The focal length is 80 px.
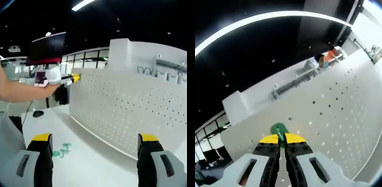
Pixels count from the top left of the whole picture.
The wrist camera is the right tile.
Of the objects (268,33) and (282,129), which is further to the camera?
(268,33)

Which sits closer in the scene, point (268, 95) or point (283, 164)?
point (283, 164)

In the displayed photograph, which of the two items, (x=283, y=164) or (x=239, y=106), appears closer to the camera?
(x=283, y=164)

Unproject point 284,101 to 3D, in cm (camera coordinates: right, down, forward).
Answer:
(-0.7, 1.3, 14.0)

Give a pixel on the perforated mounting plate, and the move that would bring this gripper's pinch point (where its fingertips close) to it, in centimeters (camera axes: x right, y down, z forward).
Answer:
(341,117), offset (12.8, -0.5, 2.0)

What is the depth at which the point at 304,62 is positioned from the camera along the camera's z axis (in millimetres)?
3362

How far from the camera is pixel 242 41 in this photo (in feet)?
4.15

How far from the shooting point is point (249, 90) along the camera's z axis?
2.65 m

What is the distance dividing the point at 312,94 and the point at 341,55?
461.3 centimetres

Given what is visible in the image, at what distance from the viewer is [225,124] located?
251.5cm

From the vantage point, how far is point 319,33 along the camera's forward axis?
2.39 meters

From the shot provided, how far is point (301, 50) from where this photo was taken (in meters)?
2.71

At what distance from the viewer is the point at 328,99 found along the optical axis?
0.495 feet

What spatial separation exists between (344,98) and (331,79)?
51 mm

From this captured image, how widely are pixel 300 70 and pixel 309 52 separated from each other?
904 millimetres

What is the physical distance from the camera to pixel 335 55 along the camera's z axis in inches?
152.42

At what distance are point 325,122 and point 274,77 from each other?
9.557ft

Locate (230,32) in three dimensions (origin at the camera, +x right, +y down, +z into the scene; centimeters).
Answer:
(-99.8, -113.0, 89.8)
